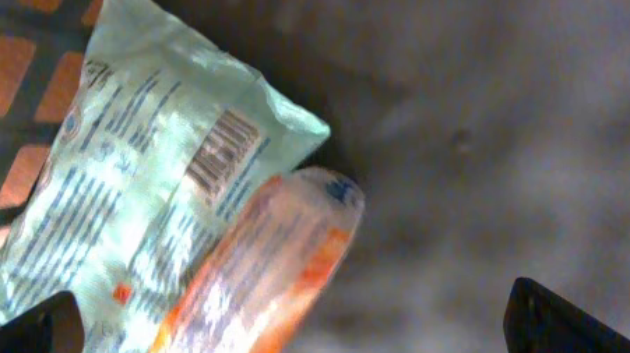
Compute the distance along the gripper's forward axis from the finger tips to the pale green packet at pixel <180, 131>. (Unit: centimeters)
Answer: 5.3 centimeters.
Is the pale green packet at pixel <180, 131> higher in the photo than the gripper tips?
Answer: Yes.
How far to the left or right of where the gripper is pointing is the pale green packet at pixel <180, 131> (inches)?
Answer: 1.2 inches to the left.
